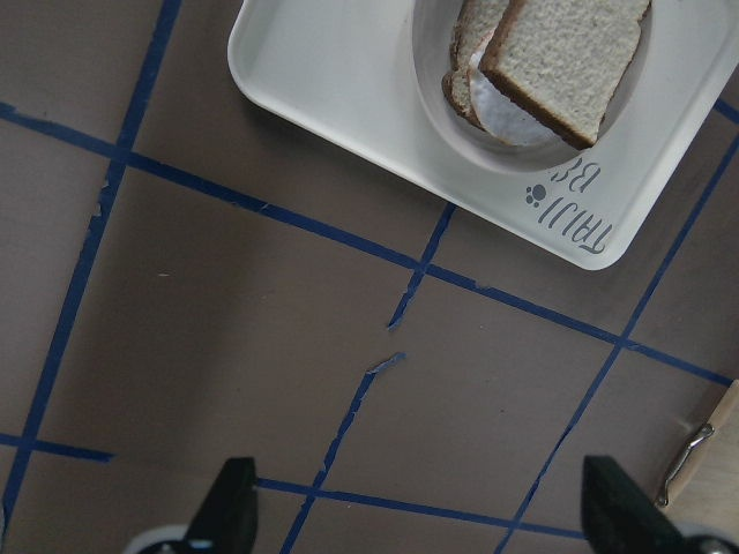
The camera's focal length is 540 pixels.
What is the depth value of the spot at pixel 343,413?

Around 0.473 meters.

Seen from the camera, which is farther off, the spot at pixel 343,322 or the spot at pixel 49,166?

The spot at pixel 343,322.

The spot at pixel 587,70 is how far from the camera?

Around 0.392 meters.

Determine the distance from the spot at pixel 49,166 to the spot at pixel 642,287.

Around 0.517 meters.

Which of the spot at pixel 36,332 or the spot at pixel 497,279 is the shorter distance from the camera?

The spot at pixel 36,332.

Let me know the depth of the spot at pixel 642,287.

Around 0.530 meters.

